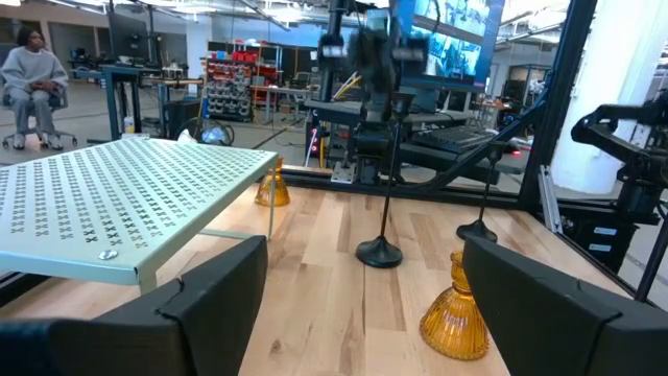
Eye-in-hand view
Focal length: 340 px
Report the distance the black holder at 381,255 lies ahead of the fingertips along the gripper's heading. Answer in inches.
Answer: 10.5 inches more.
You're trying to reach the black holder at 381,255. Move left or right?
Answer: It's right for the black holder at 381,255.
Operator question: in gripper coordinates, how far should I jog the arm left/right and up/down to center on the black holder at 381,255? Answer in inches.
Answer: It's 1.7 inches to the right and 6.3 inches down in the gripper's frame.
